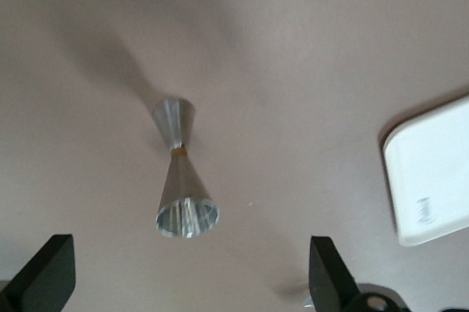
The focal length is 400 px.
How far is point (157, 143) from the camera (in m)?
0.403
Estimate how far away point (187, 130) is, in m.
0.386
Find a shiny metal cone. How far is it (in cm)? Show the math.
Pixel: (187, 214)
Edges: (158, 210), (202, 185)
Size in pixels = sqrt((202 - 158)**2 + (210 - 185)**2) = 51 px
Actual size ~ 3.8 cm
Depth = focal length * actual size / size in pixels = 400 * 3.8 / 51 = 29.8 cm
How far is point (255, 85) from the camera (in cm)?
37.6
